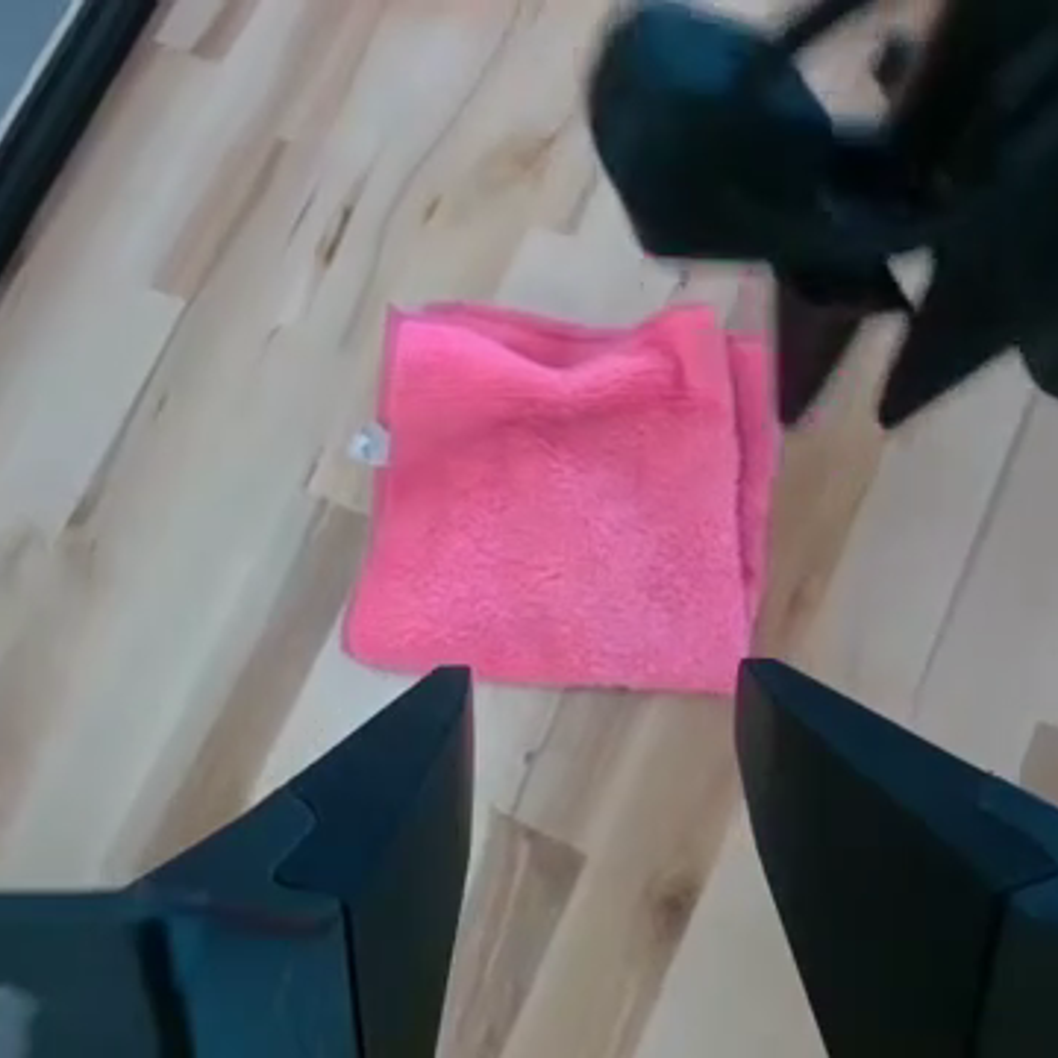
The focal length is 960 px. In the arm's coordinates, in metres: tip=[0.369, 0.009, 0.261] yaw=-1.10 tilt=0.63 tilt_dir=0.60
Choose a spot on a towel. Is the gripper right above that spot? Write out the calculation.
Towel: pixel (571, 483)
Where the gripper would land: (610, 776)
Offset right in the picture ≈ -0.010 m
Offset up in the picture ≈ 0.112 m
Picture right, in the arm's axes = (cos(yaw), sin(yaw)) = (cos(-1.10), sin(-1.10)) = (0.454, -0.891)
Picture up, in the arm's axes = (-sin(yaw), cos(yaw)) = (0.891, 0.454)
Move = offset right * picture right + offset up * picture up = -0.010 * (0.454, -0.891) + 0.112 * (0.891, 0.454) = (0.095, 0.060) m
Goal = tip + move = (0.369, 0.009) + (0.095, 0.060) = (0.464, 0.069) m
Distance to move = sqrt(0.095^2 + 0.060^2) = 0.112 m
Lined up (within 0.02 m)? 0.112 >= 0.02, so no
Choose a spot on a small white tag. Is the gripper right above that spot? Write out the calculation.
Small white tag: pixel (368, 451)
Where the gripper would land: (610, 776)
Offset right in the picture ≈ -0.097 m
Offset up in the picture ≈ 0.134 m
Picture right, in the arm's axes = (cos(yaw), sin(yaw)) = (cos(-1.10), sin(-1.10)) = (0.454, -0.891)
Picture up, in the arm's axes = (-sin(yaw), cos(yaw)) = (0.891, 0.454)
Move = offset right * picture right + offset up * picture up = -0.097 * (0.454, -0.891) + 0.134 * (0.891, 0.454) = (0.075, 0.147) m
Goal = tip + move = (0.369, 0.009) + (0.075, 0.147) = (0.444, 0.156) m
Distance to move = sqrt(0.075^2 + 0.147^2) = 0.165 m
Lined up (within 0.02 m)? 0.165 >= 0.02, so no
